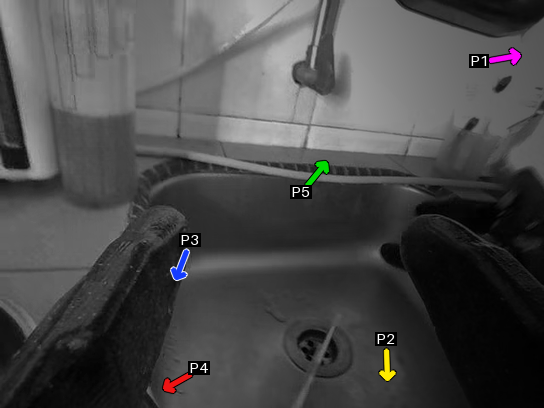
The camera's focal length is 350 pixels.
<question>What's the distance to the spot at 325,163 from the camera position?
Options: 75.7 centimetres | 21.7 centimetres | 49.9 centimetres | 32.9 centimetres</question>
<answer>49.9 centimetres</answer>
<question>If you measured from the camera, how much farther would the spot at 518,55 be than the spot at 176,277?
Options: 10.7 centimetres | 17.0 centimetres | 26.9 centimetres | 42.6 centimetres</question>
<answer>42.6 centimetres</answer>
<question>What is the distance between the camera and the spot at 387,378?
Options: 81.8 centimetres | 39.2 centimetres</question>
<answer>39.2 centimetres</answer>
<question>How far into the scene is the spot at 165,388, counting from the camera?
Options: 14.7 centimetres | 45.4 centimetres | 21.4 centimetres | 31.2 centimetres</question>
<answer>31.2 centimetres</answer>
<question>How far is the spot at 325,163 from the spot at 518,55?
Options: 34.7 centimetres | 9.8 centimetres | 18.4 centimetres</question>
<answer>34.7 centimetres</answer>
